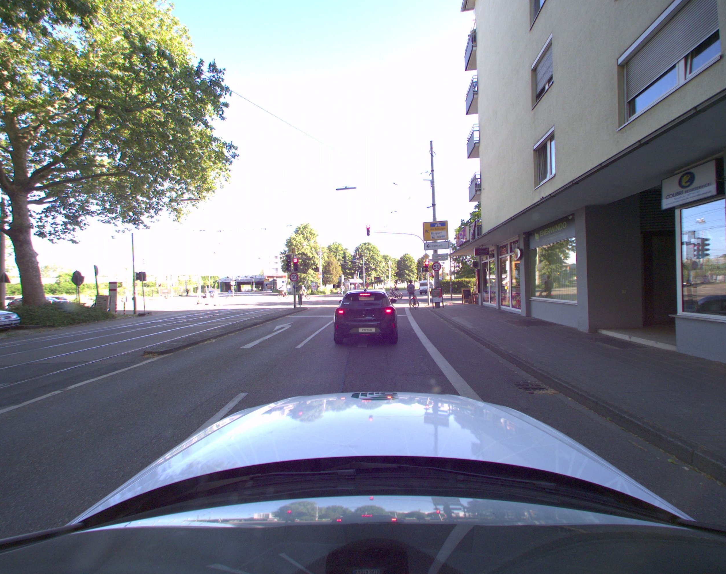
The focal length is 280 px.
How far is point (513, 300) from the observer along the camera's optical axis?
11966 millimetres

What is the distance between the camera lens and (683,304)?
472 cm

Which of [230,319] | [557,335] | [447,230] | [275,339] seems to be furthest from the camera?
[447,230]

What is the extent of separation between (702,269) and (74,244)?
1106 inches

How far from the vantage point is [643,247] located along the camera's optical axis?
6.92 metres

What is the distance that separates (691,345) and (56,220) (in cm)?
2893

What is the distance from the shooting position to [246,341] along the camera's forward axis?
26.1 ft

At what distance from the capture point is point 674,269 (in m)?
4.79

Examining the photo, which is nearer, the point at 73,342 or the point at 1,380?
the point at 1,380

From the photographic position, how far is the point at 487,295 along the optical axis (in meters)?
15.7

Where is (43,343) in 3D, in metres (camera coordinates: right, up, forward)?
(-9.63, -1.70, 8.70)

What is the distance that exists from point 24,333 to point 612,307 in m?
21.6

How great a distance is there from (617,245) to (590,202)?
4.24 ft

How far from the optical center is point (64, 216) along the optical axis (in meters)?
18.4

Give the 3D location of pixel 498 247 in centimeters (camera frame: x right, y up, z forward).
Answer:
(664, 188, 1342)

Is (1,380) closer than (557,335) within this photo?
Yes

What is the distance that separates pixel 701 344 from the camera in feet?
14.4

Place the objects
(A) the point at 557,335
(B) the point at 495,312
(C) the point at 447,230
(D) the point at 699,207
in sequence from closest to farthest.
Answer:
(D) the point at 699,207 < (A) the point at 557,335 < (B) the point at 495,312 < (C) the point at 447,230

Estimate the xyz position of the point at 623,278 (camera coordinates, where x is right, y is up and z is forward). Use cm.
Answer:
(651, 22, 678)

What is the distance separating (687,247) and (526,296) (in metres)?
5.92

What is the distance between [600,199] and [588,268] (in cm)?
164

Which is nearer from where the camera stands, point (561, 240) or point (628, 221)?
point (628, 221)

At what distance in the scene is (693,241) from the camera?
450cm
